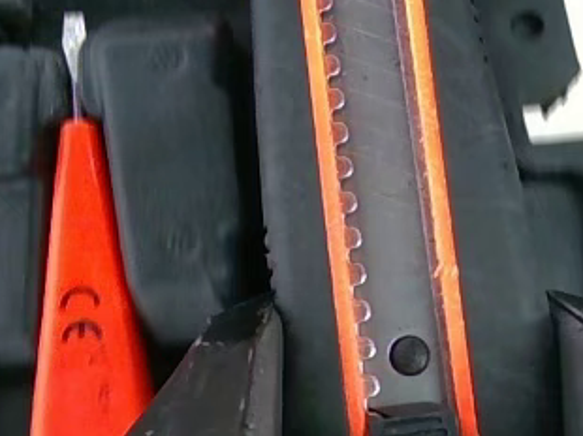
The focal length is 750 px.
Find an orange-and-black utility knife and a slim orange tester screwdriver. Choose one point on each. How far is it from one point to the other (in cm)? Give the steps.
Orange-and-black utility knife: at (401, 203), depth ≈ 10.1 cm
Slim orange tester screwdriver: at (89, 373), depth ≈ 10.0 cm
Difference across the image ≈ 4.8 cm
Depth difference = 10.1 − 10.0 = 0.1 cm
Straight-line distance = √(difference across the image² + depth difference²) = √(4.8² + 0.1²) = 4.8 cm
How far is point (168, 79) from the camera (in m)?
0.11
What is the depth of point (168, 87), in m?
0.11
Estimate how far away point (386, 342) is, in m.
0.10
